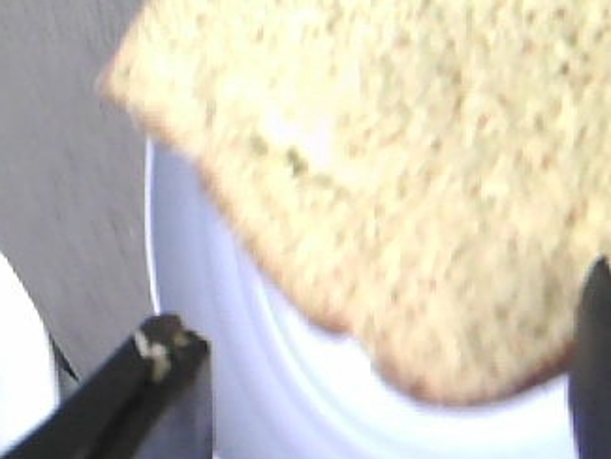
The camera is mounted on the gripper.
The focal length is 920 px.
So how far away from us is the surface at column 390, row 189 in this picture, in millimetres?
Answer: Looks like 168 millimetres.
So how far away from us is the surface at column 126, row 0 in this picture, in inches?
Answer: Somewhere near 15.9 inches.
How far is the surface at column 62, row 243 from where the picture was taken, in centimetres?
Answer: I'd say 42.4 centimetres.
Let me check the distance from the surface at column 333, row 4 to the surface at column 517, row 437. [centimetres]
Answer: Somewhere around 10.3 centimetres.
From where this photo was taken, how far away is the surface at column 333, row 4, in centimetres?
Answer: Somewhere near 18.5 centimetres.
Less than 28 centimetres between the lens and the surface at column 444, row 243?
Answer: Yep
